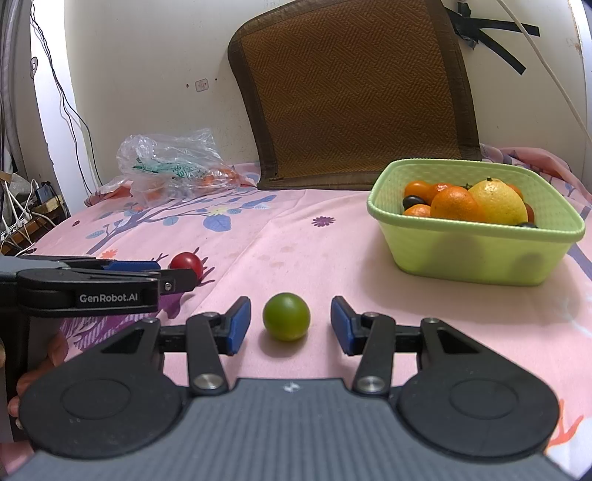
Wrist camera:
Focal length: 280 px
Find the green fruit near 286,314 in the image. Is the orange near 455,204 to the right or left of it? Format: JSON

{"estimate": "right"}

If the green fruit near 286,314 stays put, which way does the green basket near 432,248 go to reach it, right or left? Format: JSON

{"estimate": "left"}

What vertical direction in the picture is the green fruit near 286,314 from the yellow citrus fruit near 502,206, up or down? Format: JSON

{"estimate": "down"}

